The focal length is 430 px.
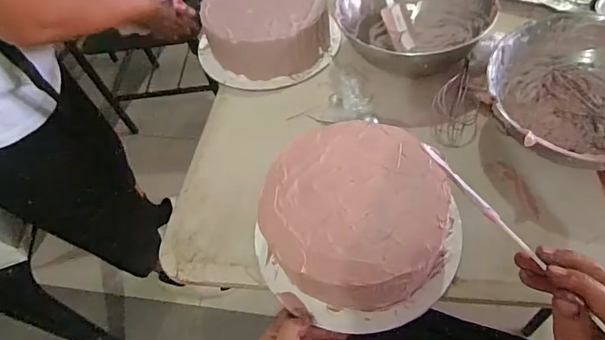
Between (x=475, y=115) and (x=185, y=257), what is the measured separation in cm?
42.9

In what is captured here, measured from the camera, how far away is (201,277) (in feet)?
1.70

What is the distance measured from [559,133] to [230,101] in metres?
0.47

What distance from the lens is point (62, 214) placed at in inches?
37.50

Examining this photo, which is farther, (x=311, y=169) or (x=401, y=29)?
(x=401, y=29)

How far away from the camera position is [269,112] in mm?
653

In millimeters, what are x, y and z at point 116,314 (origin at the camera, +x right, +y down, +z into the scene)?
(-505, 395, 1249)

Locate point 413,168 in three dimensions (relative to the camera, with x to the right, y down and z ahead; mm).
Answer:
(122, -2, 458)

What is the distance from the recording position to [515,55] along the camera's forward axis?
1.845 ft

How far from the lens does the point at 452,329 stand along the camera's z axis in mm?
574

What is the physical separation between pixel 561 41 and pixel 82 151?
3.106ft

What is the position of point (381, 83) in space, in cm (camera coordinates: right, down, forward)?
(12.6, -13.8, 66.0)

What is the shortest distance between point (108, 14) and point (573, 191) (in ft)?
2.35

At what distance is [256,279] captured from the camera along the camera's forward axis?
508 mm

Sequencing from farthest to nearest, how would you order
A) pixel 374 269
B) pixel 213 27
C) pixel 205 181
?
1. pixel 213 27
2. pixel 205 181
3. pixel 374 269

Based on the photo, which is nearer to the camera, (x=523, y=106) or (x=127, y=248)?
(x=523, y=106)

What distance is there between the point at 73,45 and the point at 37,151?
625 mm

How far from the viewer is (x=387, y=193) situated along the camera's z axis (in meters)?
0.44

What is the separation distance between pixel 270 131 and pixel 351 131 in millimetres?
168

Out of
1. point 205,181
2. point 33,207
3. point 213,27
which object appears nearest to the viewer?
point 205,181

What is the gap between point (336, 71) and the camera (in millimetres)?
651

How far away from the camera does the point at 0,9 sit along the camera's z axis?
567 mm

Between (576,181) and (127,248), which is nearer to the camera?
(576,181)
